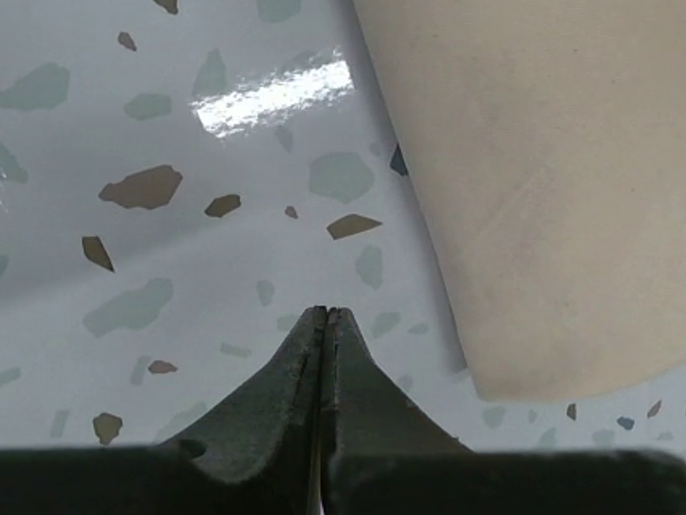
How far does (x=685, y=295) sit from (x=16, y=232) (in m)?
0.201

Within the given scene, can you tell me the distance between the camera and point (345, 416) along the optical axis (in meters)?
0.086

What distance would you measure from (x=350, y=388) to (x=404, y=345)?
0.459 feet

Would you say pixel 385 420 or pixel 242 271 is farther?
pixel 242 271

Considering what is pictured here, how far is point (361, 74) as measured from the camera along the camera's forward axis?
17.7 cm

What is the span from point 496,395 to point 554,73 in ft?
0.405

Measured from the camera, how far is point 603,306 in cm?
20.1

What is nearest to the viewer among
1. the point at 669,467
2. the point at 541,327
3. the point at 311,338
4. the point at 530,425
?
the point at 669,467

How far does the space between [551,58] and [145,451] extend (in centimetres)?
15.4

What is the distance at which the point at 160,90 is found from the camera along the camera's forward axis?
158 mm

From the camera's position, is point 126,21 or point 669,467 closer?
point 669,467

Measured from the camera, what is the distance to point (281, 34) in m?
0.163

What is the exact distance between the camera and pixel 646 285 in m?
0.199

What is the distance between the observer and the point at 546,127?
16.8 centimetres

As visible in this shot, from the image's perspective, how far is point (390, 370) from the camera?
23.8 cm

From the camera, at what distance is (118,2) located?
145 mm

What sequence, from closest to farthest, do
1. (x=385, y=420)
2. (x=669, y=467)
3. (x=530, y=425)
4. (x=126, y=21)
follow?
(x=669, y=467) → (x=385, y=420) → (x=126, y=21) → (x=530, y=425)

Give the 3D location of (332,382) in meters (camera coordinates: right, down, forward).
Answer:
(-0.002, 0.019, 0.099)

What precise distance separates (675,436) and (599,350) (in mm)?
188

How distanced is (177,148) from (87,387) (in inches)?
3.05

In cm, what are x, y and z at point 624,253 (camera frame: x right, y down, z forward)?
(8.7, -0.1, 19.2)

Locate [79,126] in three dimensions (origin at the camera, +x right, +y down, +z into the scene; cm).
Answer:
(-6.5, -3.3, 15.5)

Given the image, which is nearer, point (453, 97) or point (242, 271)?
point (453, 97)
